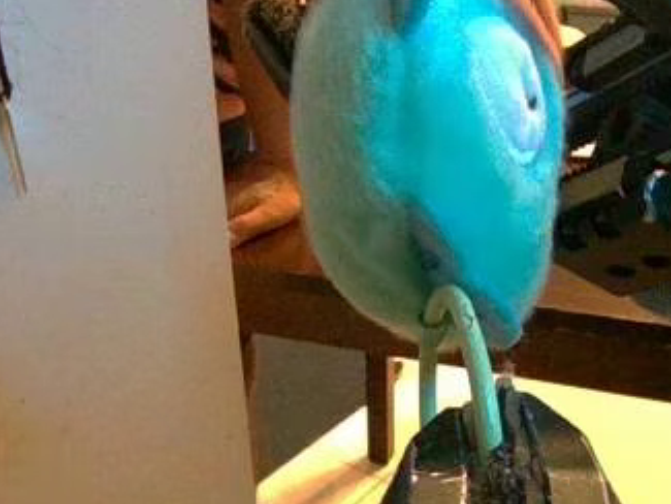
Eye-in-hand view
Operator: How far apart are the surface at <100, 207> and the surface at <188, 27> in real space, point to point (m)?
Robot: It's about 0.130 metres.
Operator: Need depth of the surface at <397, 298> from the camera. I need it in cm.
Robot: Its depth is about 11.9 centimetres.
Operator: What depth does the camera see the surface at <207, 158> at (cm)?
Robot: Depth: 56.5 centimetres.
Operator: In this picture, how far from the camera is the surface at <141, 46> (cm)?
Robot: Around 51.0 centimetres.
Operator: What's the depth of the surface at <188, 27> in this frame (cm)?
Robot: Around 53.7 centimetres.
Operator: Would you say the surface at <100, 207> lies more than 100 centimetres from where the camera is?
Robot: no
